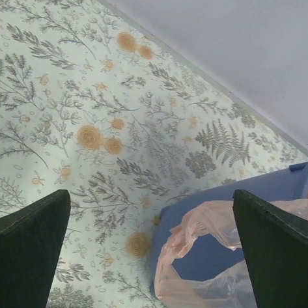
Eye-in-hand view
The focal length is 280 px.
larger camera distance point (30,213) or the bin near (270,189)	bin near (270,189)
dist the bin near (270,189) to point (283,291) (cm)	19.4
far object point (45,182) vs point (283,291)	point (45,182)
